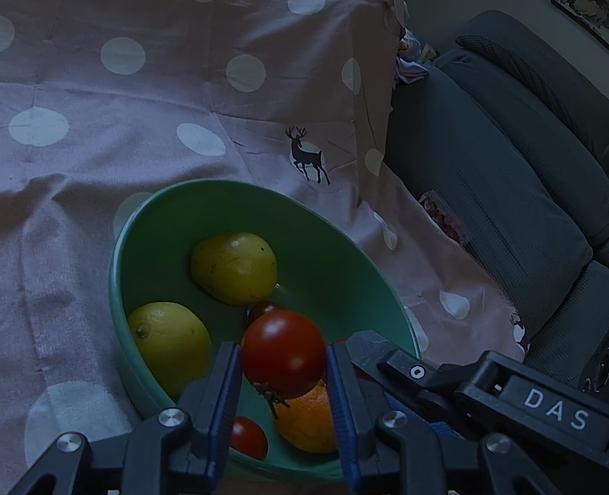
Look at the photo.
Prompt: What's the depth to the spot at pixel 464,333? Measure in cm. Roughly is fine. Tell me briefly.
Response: About 51 centimetres from the camera.

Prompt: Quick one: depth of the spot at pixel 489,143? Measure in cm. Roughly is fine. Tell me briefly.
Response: Depth: 70 centimetres.

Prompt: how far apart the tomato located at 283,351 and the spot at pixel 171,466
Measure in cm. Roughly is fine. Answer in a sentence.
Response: It comes to 6 centimetres.

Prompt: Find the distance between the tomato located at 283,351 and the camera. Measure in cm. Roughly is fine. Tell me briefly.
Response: Depth: 12 centimetres.

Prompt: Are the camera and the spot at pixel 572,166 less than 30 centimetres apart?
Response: no

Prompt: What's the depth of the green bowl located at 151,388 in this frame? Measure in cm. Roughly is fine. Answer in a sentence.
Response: I'd estimate 11 centimetres.

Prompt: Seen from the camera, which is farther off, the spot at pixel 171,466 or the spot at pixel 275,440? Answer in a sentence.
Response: It would be the spot at pixel 275,440.

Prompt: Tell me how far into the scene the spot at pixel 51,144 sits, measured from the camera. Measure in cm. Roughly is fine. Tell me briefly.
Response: 25 centimetres from the camera.

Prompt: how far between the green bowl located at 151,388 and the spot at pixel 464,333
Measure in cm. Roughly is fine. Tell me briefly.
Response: Approximately 52 centimetres.

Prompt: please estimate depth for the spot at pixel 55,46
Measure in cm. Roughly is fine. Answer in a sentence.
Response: The camera is 30 centimetres from the spot at pixel 55,46.

